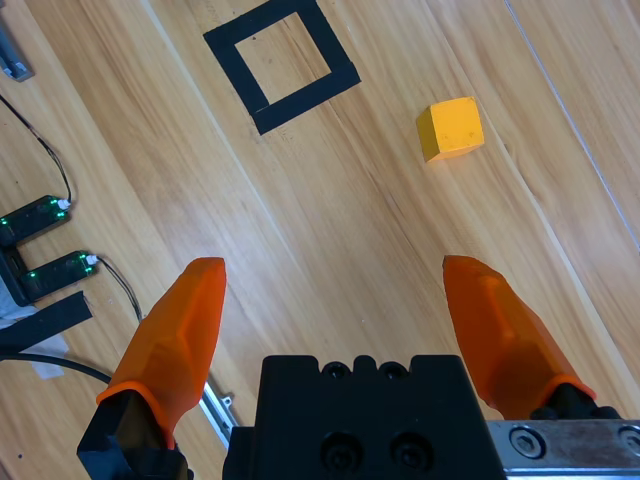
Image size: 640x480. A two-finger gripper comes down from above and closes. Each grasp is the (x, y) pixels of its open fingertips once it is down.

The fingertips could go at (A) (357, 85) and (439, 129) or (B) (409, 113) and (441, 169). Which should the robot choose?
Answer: B

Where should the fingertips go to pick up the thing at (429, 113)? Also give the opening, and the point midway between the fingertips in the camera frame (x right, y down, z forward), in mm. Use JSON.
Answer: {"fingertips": [[393, 132], [492, 141]], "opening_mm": 89, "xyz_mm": [108, -98, 342]}

